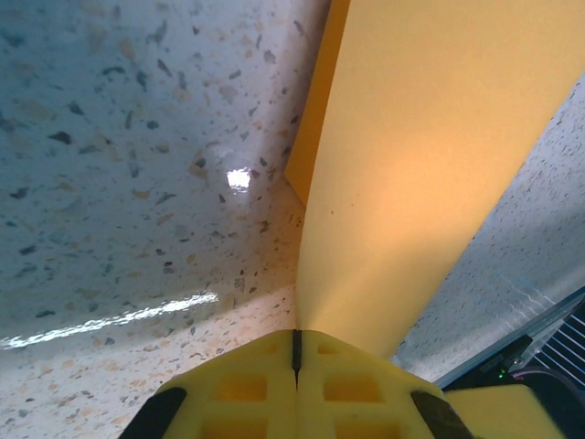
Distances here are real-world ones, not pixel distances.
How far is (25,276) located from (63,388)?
3.6 cm

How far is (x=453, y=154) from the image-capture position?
0.110 metres

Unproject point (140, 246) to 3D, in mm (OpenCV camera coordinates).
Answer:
(-31, 6, 72)

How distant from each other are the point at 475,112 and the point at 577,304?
2.086 feet

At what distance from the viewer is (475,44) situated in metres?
0.090

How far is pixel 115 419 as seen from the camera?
0.324 feet

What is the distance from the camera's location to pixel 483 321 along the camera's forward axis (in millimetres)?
280

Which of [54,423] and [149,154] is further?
[54,423]

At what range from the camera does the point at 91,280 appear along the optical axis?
0.231 feet

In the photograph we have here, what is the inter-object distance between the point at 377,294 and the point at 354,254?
0.113ft

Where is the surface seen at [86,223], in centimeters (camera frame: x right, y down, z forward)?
(-3.7, 0.1, 6.3)

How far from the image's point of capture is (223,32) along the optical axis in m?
0.058

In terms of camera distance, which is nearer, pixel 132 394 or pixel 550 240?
pixel 132 394

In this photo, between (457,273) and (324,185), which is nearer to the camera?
(324,185)

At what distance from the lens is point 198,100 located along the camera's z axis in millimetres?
62

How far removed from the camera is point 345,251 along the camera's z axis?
0.105 meters

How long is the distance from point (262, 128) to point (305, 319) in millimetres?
63
